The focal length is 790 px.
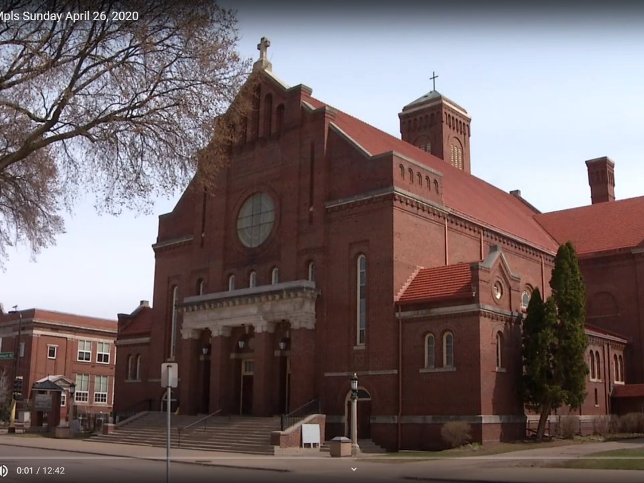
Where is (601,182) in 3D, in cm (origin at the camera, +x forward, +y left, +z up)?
(6069, -2183, 462)

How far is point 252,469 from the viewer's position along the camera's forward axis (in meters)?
23.9

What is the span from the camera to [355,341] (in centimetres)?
3472

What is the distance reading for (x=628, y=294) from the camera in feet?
152

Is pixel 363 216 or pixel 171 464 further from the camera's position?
pixel 363 216

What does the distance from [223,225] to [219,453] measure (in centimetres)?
1422

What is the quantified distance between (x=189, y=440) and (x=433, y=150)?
3068 cm

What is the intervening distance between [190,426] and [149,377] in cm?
1000

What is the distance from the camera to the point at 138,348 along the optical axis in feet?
157

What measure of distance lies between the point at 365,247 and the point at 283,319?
5.05 metres

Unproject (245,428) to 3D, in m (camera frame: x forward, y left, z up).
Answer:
(33.57, 3.25, -7.95)

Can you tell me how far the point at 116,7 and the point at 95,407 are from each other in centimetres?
6013

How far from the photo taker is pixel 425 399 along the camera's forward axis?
32135 millimetres

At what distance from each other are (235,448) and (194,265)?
13832 mm

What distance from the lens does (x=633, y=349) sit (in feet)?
148

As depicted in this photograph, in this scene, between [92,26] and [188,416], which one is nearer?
[92,26]

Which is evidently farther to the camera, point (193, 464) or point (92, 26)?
point (193, 464)

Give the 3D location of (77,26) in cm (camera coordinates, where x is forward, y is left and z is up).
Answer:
(2002, 613, 539)

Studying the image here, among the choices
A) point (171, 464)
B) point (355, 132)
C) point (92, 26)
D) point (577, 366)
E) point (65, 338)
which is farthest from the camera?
point (65, 338)

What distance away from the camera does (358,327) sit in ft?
114

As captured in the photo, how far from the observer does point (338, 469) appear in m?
23.2

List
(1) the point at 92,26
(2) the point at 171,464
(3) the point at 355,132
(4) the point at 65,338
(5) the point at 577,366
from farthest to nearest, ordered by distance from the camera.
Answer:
1. (4) the point at 65,338
2. (3) the point at 355,132
3. (5) the point at 577,366
4. (2) the point at 171,464
5. (1) the point at 92,26

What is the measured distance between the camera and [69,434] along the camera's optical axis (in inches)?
1671
